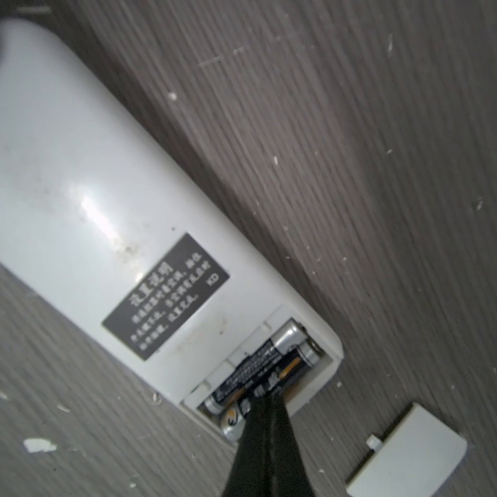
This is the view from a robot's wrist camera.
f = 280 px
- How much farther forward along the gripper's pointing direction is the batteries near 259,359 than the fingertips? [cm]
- 0.5 cm
